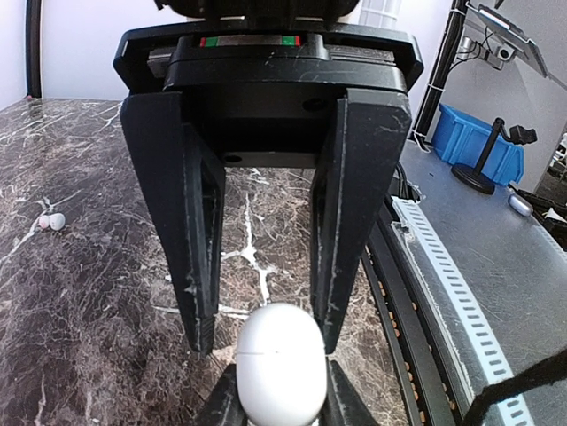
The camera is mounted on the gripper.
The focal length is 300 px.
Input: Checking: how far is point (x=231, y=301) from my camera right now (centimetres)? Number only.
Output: 22.4
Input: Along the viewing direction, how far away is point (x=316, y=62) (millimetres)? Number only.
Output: 77
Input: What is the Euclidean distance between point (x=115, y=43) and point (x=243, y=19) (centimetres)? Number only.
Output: 68.8
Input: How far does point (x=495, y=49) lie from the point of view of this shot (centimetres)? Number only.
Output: 62.1
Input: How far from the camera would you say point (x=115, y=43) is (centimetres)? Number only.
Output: 56.1
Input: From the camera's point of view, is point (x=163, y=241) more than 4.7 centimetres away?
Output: Yes
